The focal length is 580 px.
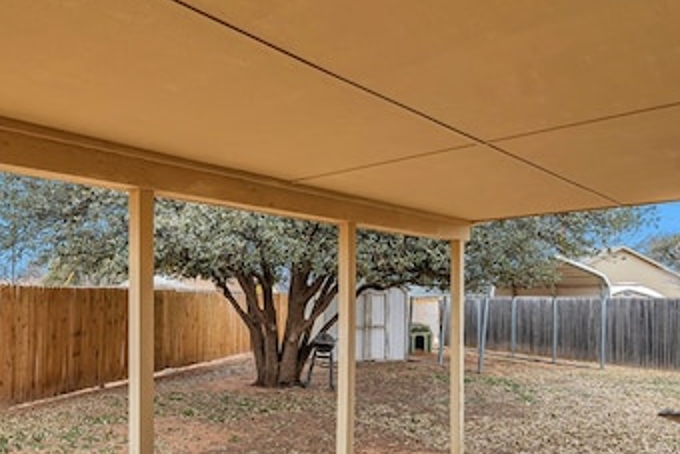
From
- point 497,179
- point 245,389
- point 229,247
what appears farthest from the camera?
point 245,389

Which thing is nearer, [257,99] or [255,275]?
[257,99]

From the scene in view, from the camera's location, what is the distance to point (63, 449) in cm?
505

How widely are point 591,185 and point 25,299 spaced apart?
6578mm

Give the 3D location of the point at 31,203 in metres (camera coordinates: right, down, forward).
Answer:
(-4.28, -0.32, 7.70)

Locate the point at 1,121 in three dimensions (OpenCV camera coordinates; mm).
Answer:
(-1172, -360, 1944)

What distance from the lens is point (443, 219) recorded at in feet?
14.9

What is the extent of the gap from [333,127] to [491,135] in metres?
0.62

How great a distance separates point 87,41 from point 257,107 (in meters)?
0.64

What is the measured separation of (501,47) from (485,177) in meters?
1.63

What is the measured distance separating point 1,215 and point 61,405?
9.84ft

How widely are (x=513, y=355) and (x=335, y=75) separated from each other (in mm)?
12911

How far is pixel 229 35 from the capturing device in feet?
4.58

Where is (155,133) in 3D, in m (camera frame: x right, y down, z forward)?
(-0.72, -0.35, 2.22)

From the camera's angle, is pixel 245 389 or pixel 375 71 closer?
pixel 375 71

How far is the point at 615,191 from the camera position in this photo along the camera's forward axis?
353cm

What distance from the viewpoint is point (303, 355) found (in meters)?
8.93

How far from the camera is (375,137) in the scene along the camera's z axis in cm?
233

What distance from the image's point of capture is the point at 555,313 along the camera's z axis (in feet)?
42.0

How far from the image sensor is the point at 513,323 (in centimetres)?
1364

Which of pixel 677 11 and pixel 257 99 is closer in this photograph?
pixel 677 11

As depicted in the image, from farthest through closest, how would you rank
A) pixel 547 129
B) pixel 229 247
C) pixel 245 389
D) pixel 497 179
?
1. pixel 245 389
2. pixel 229 247
3. pixel 497 179
4. pixel 547 129

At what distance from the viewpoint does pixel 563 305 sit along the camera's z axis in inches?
500
